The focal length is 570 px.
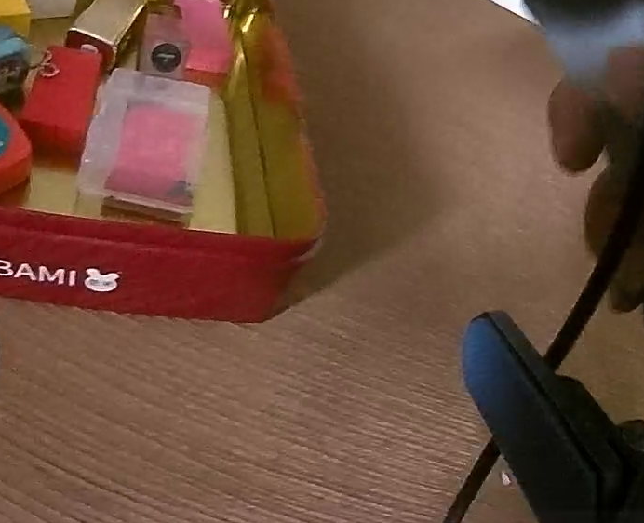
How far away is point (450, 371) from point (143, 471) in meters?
0.143

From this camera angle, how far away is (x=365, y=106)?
1.149 ft

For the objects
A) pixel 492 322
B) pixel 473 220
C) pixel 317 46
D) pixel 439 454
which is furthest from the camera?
pixel 317 46

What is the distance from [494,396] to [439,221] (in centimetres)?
21.9

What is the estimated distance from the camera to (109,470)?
176 mm

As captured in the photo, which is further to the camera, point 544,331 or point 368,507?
point 544,331

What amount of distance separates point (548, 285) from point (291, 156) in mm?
181

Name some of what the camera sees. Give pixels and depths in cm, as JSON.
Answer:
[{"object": "red tin", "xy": [67, 265], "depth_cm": 17.8}]

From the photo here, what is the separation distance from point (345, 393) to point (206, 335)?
61 millimetres

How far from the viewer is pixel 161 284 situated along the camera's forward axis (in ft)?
0.644

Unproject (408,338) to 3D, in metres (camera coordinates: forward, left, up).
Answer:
(0.260, -0.040, -0.036)

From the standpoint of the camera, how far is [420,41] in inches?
17.13

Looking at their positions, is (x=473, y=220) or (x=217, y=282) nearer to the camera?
(x=217, y=282)

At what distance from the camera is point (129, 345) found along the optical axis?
0.205 metres

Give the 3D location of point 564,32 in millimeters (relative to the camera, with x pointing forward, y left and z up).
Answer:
(104, -52, 44)

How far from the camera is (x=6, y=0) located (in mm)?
237

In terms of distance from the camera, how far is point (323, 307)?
251 mm

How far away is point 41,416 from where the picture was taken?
0.576 ft
